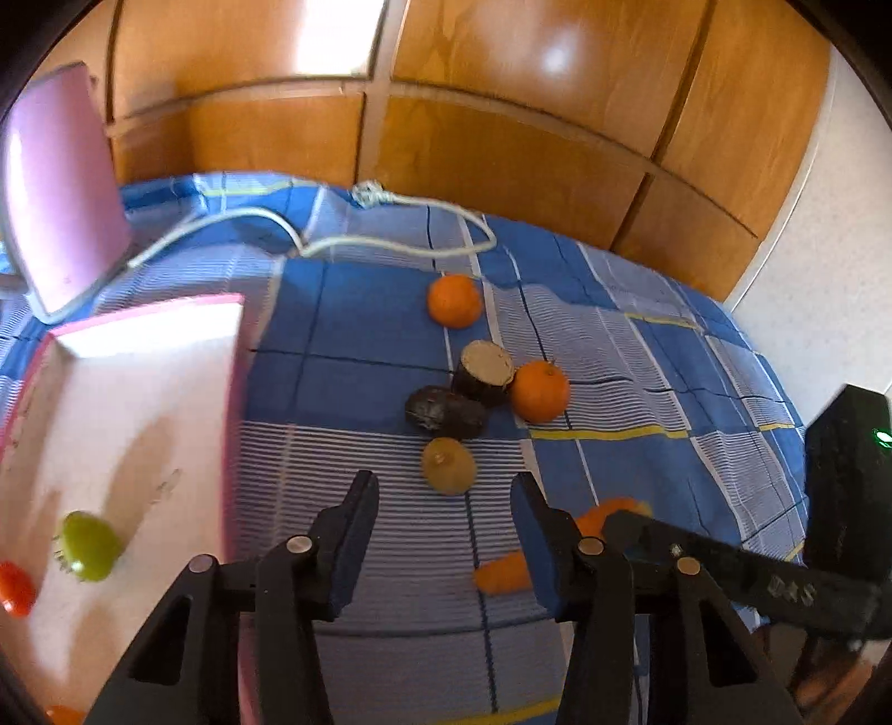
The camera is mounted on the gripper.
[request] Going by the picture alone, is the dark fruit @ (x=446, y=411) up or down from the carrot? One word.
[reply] up
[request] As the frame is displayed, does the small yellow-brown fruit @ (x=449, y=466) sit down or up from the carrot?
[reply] up
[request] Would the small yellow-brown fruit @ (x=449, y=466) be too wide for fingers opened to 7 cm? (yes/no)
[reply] No.
